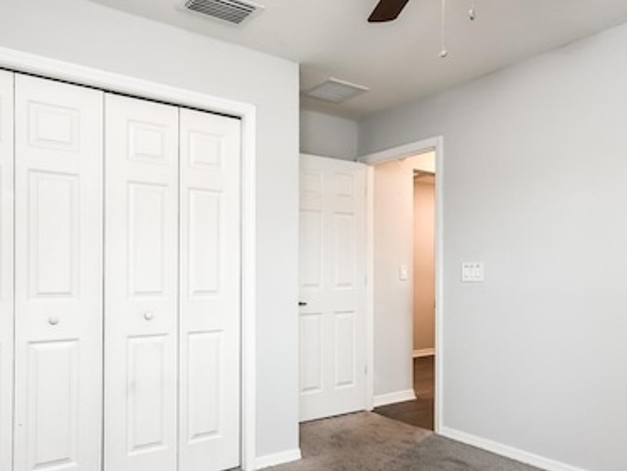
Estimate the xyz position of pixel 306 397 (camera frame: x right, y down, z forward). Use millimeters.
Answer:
(-51, 1258, 3724)

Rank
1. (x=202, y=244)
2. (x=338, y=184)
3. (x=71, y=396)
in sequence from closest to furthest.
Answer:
(x=71, y=396) < (x=202, y=244) < (x=338, y=184)

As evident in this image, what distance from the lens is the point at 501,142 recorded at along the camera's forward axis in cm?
324

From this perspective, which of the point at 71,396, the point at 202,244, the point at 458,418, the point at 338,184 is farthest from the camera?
the point at 338,184

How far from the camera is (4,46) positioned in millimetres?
2261

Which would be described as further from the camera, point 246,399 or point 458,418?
point 458,418

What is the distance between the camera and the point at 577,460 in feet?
8.74

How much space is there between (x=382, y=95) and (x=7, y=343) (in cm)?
288

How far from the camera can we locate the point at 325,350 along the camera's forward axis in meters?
3.86

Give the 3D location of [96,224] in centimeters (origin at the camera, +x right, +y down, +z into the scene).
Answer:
(-106, -5, 245)

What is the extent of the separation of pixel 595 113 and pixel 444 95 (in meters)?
1.12

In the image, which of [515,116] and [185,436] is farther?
[515,116]

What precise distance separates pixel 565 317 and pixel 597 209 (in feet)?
2.05

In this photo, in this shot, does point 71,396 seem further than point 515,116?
No

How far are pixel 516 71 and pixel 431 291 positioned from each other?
412 cm

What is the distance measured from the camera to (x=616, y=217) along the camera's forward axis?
8.63ft

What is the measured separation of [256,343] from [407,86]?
2.08 m

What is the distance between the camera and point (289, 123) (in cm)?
309

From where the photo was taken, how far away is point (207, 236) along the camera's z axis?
9.20ft

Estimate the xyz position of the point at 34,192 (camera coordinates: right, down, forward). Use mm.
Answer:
(-1282, -189, 2311)

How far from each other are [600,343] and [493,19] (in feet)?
5.92

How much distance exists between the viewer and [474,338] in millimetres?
3300

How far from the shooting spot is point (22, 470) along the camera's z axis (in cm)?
218
